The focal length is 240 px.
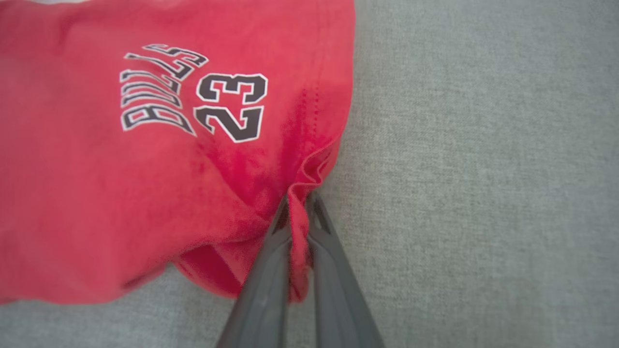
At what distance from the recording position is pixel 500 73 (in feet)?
0.389

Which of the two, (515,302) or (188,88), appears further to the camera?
(188,88)

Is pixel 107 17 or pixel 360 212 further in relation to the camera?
pixel 107 17

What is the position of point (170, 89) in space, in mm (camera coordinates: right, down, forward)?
(-68, -50, 113)

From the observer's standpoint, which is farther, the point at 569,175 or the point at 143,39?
the point at 143,39

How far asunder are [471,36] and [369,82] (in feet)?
0.218

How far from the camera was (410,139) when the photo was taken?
11.1 cm

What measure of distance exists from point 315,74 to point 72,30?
148 millimetres

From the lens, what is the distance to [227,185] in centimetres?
10.5

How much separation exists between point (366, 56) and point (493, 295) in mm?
127

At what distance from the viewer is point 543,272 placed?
0.095m

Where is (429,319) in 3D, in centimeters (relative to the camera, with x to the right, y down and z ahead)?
(4.8, 5.2, 9.4)

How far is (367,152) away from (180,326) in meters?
0.113

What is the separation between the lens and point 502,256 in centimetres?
9.7

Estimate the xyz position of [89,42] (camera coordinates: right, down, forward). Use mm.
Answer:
(-124, -84, 125)

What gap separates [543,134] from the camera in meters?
0.110

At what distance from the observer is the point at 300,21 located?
12.8 cm

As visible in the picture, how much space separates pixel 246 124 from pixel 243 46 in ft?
0.160

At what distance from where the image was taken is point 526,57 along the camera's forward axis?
0.121 metres

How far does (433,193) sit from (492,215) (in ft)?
0.088

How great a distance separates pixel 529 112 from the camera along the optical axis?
4.43 inches
